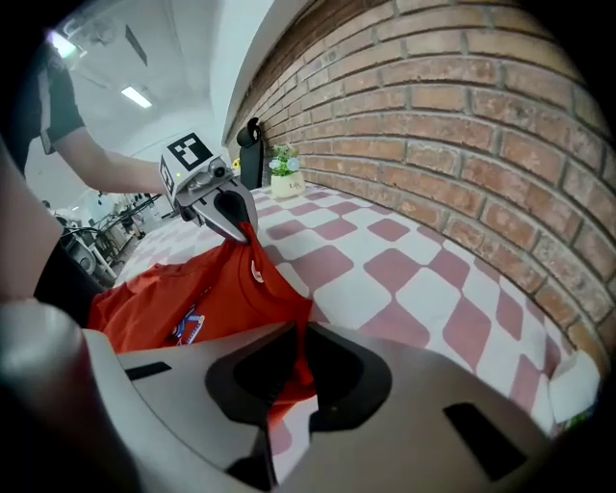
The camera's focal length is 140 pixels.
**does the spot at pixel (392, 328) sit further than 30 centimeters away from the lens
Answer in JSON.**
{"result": false}

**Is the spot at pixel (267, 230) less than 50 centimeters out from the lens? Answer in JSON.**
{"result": true}

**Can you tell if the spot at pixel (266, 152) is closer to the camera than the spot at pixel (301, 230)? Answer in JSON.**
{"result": false}

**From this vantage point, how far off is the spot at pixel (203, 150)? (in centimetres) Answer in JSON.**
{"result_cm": 16.3}

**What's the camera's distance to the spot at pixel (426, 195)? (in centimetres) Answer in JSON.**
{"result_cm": 24.4}

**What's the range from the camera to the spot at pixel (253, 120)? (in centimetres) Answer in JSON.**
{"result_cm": 70.1}

